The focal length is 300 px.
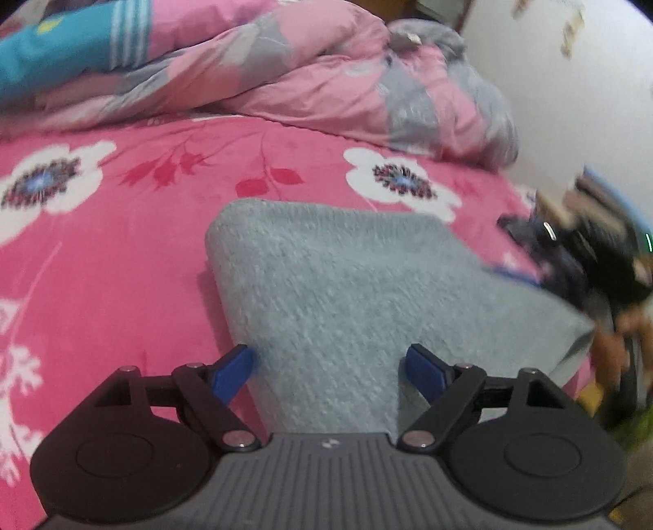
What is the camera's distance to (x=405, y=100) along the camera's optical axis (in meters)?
0.601

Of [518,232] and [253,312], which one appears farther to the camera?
[518,232]

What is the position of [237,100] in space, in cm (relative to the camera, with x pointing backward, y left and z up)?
(-54.8, 19.5, 38.0)

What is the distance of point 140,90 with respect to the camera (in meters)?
0.371

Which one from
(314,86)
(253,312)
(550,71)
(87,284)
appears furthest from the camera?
(550,71)

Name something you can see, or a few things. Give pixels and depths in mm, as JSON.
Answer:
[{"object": "folded grey garment", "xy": [347, 281], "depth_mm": 187}, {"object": "pink flowered bed", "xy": [123, 253], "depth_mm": 225}]

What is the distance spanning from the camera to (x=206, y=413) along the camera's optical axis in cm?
6.7

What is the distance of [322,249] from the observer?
8.03 inches

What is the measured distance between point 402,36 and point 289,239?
86.5 cm

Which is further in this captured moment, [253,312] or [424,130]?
[424,130]

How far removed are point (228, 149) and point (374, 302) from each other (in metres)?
0.376

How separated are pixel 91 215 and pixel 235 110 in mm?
441

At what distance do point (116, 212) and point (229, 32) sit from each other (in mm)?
451

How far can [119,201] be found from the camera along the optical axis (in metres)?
0.273

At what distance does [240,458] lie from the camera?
5.2 cm

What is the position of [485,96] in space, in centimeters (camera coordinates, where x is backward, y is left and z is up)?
(-69.6, -46.4, 54.3)

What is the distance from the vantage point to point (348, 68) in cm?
62.8

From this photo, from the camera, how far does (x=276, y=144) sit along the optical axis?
479 millimetres
